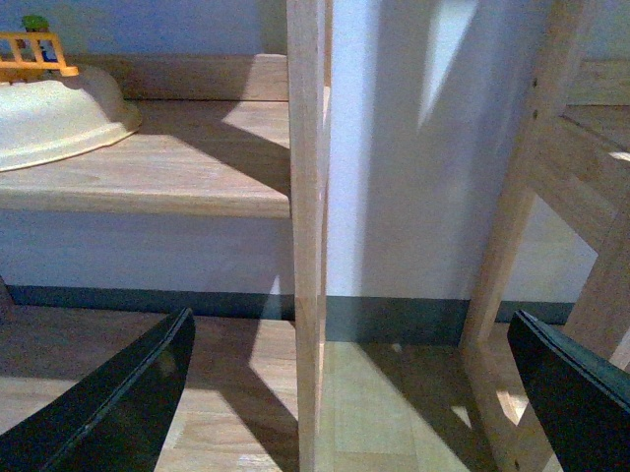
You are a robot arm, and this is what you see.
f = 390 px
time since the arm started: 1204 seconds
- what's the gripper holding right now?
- nothing
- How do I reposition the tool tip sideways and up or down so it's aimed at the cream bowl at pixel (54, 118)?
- Shift 213 mm to the left and 0 mm up.
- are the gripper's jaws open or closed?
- the jaws are wide open.
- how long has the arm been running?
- it's been running for 1204 seconds.
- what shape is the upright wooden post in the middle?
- long and straight, like a bar
